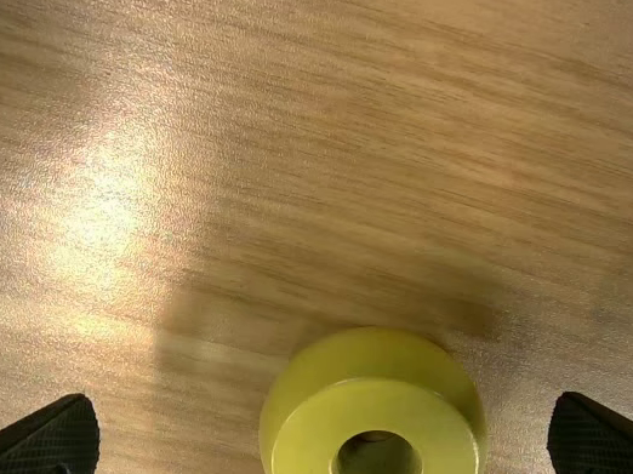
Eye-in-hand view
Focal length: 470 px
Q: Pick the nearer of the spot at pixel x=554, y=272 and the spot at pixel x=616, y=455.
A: spot at pixel x=616, y=455
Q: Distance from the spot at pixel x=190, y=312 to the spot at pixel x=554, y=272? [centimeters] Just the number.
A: 8.2
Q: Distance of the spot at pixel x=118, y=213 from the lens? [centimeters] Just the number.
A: 10.2
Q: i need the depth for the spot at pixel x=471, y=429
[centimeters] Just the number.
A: 9.0
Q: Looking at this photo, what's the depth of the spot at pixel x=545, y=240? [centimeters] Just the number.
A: 10.0
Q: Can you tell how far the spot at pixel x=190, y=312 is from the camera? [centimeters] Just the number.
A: 10.8
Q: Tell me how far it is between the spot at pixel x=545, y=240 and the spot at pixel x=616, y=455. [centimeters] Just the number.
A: 4.4
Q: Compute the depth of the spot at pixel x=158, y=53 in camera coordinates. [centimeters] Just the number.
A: 9.3
